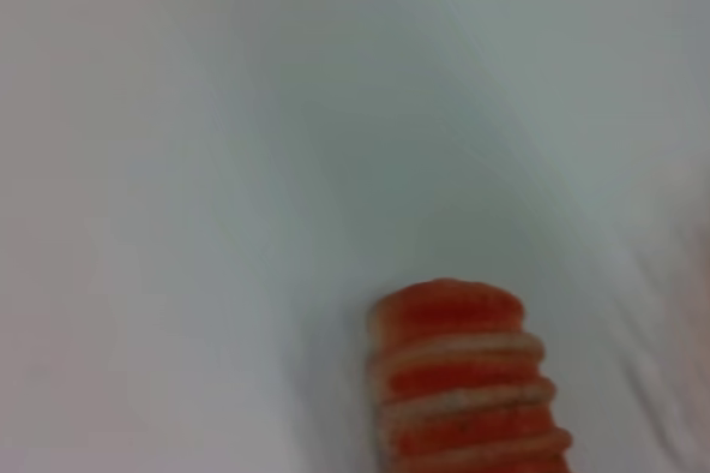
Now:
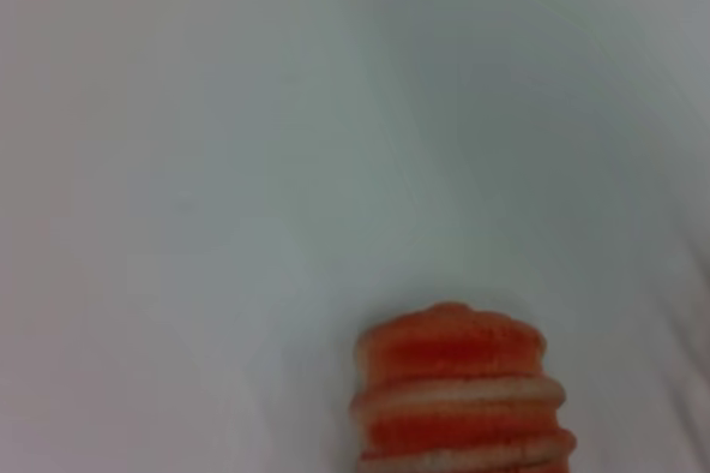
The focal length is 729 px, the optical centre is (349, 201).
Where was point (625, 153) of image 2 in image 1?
[568, 166]
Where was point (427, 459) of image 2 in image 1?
[445, 397]
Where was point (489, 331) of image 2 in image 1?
[484, 297]
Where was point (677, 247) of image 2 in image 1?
[615, 243]
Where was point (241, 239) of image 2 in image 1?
[259, 233]
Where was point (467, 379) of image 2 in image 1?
[472, 333]
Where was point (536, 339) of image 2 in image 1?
[518, 304]
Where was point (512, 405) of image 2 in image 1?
[508, 354]
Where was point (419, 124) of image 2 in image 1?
[401, 139]
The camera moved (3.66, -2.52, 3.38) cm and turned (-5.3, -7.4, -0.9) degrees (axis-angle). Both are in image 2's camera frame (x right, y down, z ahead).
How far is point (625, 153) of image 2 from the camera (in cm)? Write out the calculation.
In image 1: (568, 166)
Lens distortion: small
Without the rotation = (568, 166) rotated by (5.3, 7.4, 0.9) degrees = (679, 99)
Disparity in x = 679 − 625 = 54 px
Pixels from centre = 679 − 349 = 330 px
Depth = (focal length × move right − pixels from centre × move ahead) / disparity = (729 × 3.66 − 330 × 3.38) / 54 = (2668.14 − 1115.4) / 54 = 1552.74 / 54 = 28.8 cm
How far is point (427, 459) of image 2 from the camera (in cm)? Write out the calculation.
In image 1: (445, 397)
Lens distortion: small
Without the rotation = (445, 397) rotated by (5.3, 7.4, 0.9) degrees = (537, 332)
Disparity in y = 332 − 459 = -127 px
Pixels from centre = 332 − 201 = 131 px
Depth = (focal length × move down − pixels from centre × move ahead) / disparity = (729 × (-2.52) − 131 × 3.38) / (-127) = (-1837.08 − 442.78) / (-127) = -2279.86 / (-127) = 18.0 cm
